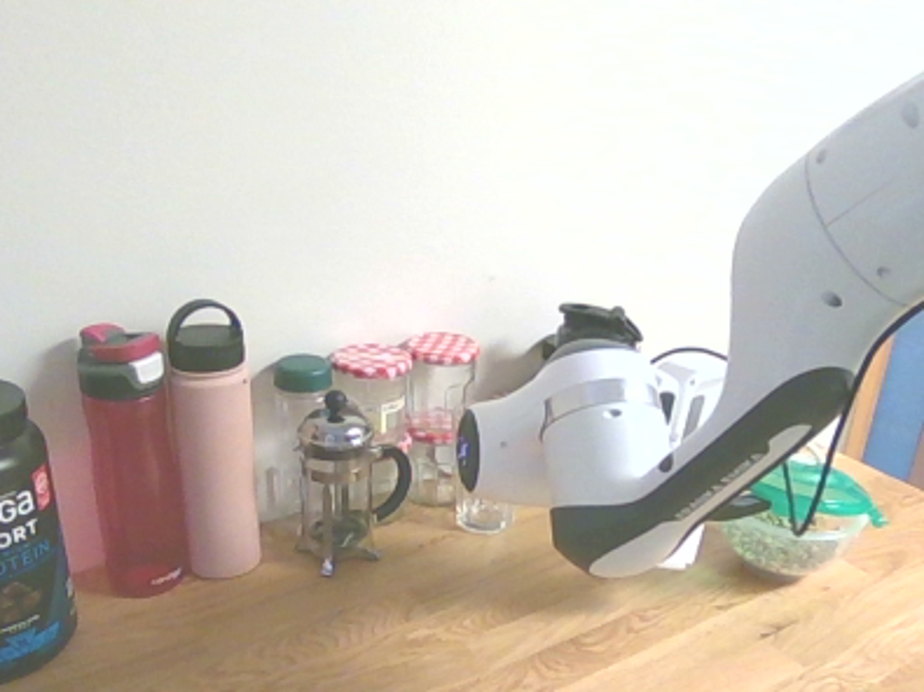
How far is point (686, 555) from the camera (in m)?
0.874
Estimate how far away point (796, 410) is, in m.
0.530
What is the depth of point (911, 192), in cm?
44.3
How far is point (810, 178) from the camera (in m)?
0.484
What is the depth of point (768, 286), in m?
0.516
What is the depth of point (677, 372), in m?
0.807
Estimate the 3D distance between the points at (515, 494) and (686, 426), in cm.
17.8
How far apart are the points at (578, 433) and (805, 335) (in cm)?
19.9
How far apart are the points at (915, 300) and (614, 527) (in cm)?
24.1
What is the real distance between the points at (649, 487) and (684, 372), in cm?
21.7
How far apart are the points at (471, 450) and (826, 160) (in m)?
0.358
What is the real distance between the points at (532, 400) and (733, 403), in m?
0.194
